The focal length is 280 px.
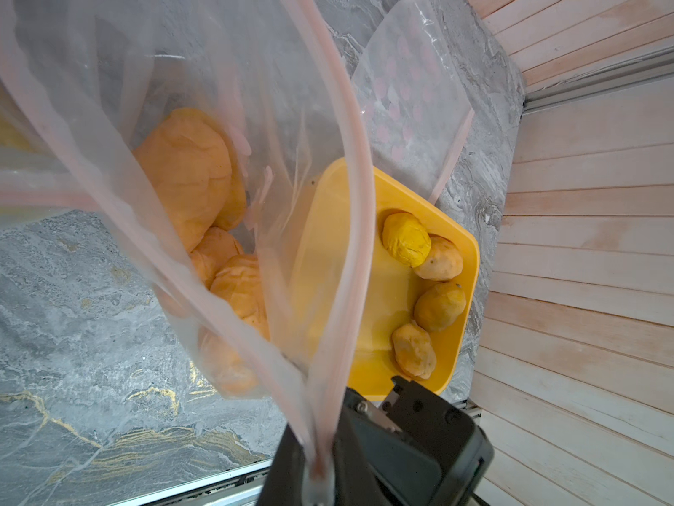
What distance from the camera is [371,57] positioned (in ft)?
1.274

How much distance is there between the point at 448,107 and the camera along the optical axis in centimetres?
50.2

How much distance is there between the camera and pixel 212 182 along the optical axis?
210 mm

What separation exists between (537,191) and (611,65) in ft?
0.800

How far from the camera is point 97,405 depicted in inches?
9.28

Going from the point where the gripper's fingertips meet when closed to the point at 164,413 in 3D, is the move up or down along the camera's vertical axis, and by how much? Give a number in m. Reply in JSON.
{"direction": "down", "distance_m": 0.099}

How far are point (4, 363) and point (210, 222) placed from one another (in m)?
0.186

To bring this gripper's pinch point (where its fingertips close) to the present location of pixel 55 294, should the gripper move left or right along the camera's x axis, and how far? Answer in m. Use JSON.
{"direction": "left", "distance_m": 0.220}

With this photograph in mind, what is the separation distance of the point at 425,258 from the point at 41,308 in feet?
1.430

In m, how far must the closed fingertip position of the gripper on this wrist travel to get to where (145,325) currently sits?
0.236

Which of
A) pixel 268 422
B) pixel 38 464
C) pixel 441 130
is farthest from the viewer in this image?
pixel 441 130

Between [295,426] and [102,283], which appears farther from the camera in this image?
[102,283]

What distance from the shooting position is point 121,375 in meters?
0.245

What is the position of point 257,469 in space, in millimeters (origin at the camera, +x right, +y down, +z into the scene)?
(-100, 253, 342)

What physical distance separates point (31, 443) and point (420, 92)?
0.587 metres

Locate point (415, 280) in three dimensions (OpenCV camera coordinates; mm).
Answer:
(130, 44, 489)

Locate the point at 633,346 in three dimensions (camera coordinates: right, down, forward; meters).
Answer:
(0.543, 0.162, 0.555)

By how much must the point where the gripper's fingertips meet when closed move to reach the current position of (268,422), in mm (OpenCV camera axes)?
(-80, 146, 251)

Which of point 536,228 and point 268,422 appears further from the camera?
point 536,228

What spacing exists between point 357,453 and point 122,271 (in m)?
0.259

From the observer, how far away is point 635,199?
0.580m

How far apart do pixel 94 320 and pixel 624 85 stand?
3.078 feet

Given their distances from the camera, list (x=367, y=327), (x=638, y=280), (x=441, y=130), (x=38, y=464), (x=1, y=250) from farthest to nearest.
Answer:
(x=638, y=280) > (x=441, y=130) > (x=367, y=327) > (x=38, y=464) > (x=1, y=250)

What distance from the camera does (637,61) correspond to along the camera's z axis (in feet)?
1.920

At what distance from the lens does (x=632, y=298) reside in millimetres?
565

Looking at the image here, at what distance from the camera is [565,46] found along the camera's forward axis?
22.78 inches

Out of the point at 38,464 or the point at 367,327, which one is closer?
the point at 38,464
